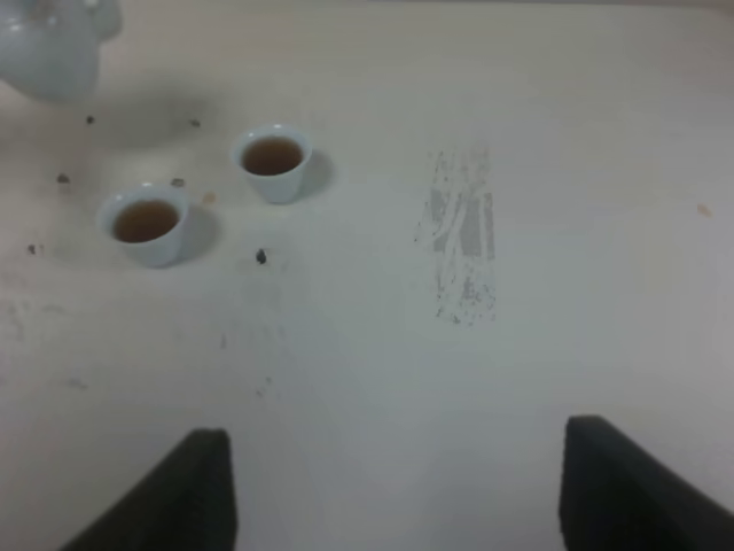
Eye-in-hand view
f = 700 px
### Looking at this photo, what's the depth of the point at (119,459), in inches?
It's about 15.6 in away.

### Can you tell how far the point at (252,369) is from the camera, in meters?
Depth: 0.433 m.

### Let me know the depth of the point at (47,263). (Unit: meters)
It's roughly 0.484 m from the lens.

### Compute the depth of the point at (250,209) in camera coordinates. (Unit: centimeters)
51.7 cm, roughly.

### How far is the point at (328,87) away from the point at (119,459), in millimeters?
I'd say 356 mm.

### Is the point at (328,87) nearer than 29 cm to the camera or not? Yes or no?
No

